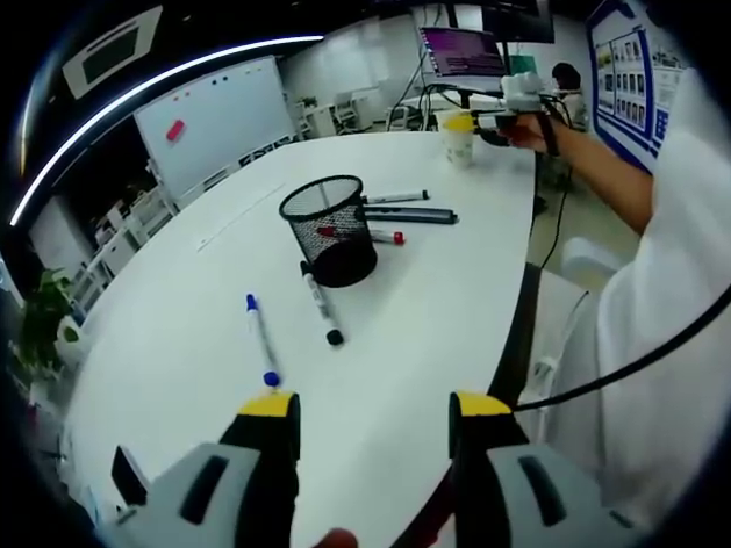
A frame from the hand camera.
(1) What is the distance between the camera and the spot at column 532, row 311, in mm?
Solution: ~282mm
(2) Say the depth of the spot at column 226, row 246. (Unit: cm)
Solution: ~43.2cm
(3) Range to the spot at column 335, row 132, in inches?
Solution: ~155.4in
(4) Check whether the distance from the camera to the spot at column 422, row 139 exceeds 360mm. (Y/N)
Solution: Y
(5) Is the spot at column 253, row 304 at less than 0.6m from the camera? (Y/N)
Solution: Y
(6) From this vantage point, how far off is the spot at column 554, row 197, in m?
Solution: ~1.517m
